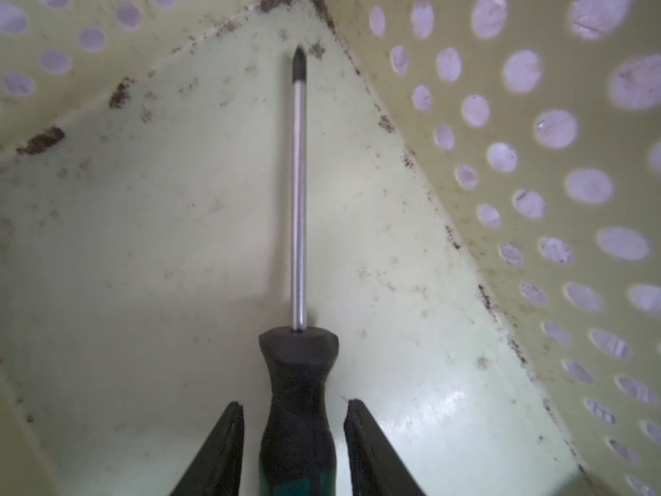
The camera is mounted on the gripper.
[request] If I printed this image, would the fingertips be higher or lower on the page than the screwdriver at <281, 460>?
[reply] higher
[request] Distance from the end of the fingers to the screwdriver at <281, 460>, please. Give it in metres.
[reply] 0.012 metres
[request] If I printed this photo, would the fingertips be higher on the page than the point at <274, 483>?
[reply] yes
